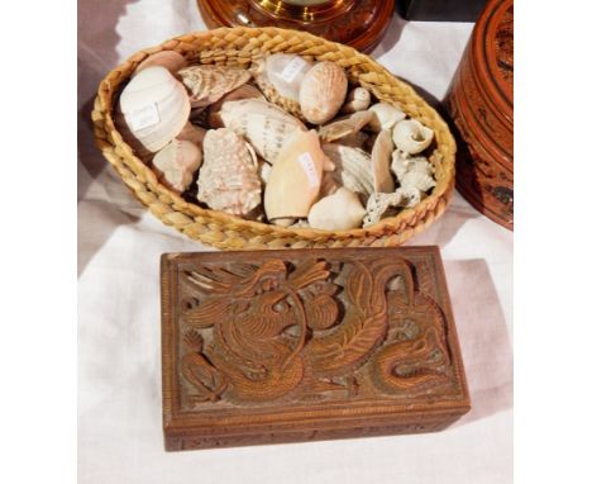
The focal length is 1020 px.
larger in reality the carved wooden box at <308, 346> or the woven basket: The woven basket.
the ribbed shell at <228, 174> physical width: 0.042 m.
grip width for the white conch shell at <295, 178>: 0.034 m.
